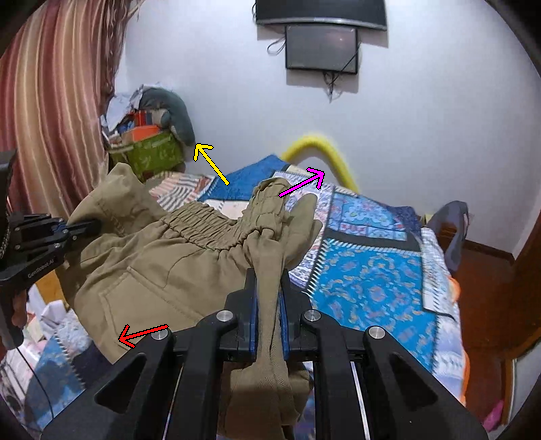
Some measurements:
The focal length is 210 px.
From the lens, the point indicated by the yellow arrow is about 148.6 cm away.
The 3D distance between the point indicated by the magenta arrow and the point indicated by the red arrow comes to 132.5 cm.
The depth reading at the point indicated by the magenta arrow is 127.6 cm.
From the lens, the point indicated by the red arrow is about 13.0 cm away.
